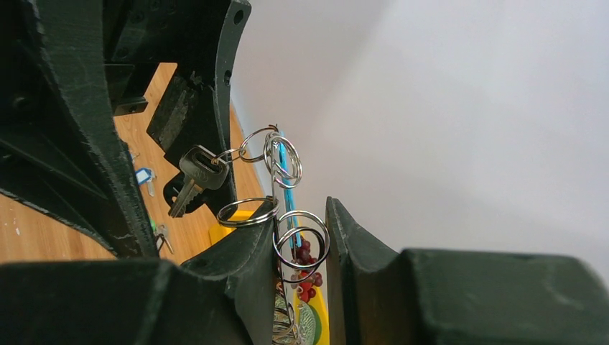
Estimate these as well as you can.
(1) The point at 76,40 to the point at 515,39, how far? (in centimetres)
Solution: 69.0
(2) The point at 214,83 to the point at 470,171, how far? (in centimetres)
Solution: 57.4
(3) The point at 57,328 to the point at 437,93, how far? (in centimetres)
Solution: 68.9
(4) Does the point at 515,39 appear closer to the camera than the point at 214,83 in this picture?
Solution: no
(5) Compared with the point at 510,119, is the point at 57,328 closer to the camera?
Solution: yes
